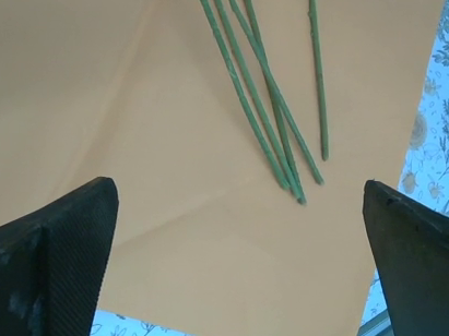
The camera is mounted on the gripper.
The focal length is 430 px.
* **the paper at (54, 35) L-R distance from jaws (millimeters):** left 124
